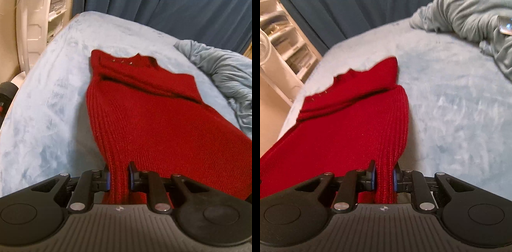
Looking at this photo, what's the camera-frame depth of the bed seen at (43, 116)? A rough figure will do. Estimated at 30cm.
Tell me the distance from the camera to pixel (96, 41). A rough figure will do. Its depth is about 62cm.
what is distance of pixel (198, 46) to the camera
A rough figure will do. Pixel (198, 46) sits about 92cm away.
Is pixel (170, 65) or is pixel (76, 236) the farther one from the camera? The more distant is pixel (170, 65).
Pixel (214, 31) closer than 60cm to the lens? No
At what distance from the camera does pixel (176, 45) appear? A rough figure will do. Pixel (176, 45) sits about 104cm away.
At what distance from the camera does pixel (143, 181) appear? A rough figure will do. Roughly 10cm from the viewpoint.
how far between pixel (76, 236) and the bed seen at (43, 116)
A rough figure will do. Best guess: 31cm.
